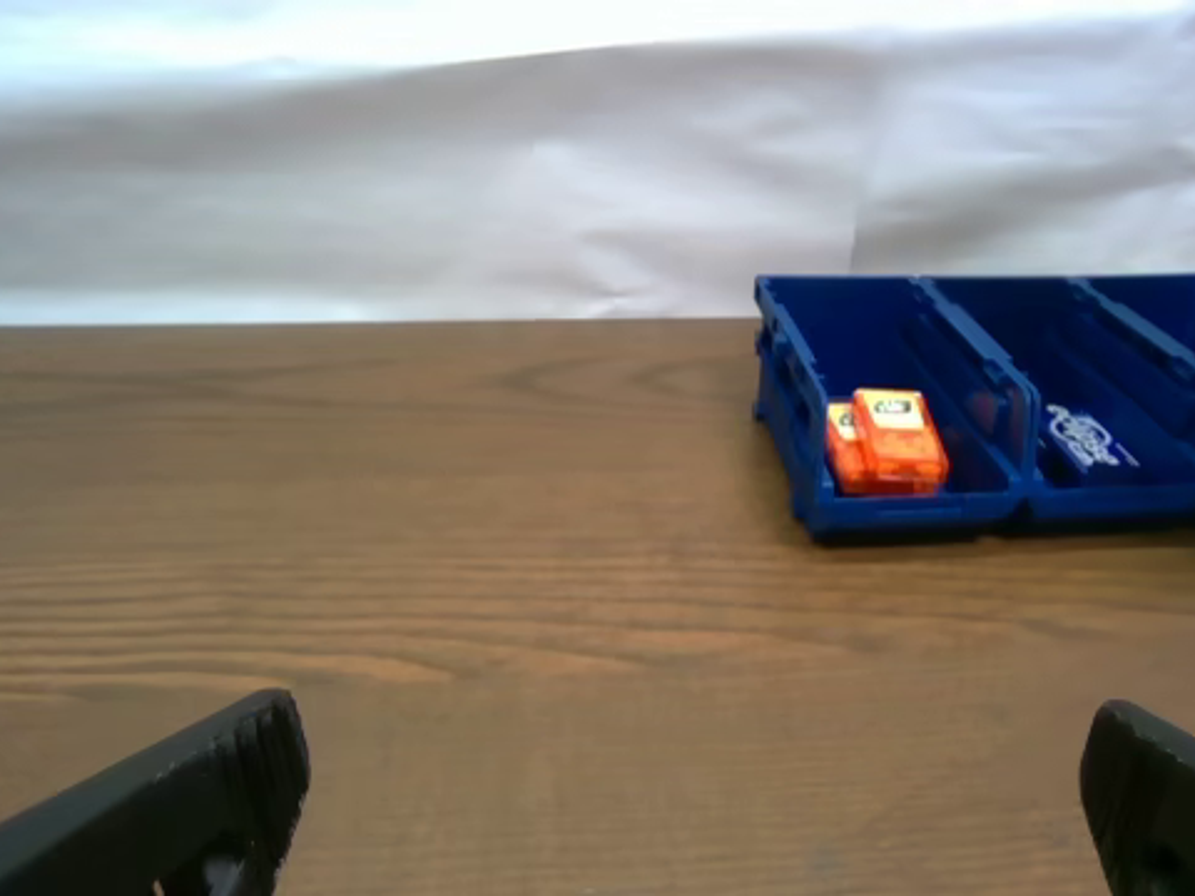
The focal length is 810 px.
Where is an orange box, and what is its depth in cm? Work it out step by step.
Position in the image: (902, 446)
Endpoints: (863, 447), (934, 433)
Size in the image = √((934 - 863)² + (447 - 433)²) = 72 px
Physical size ≈ 3.7 cm
Depth = focal length · physical size / size in the image = 810 · 3.7 / 72 = 41.6 cm
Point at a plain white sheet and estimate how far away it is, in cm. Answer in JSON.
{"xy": [277, 160], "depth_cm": 53.0}
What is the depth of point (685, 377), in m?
0.536
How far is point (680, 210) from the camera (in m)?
0.562
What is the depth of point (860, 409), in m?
0.404
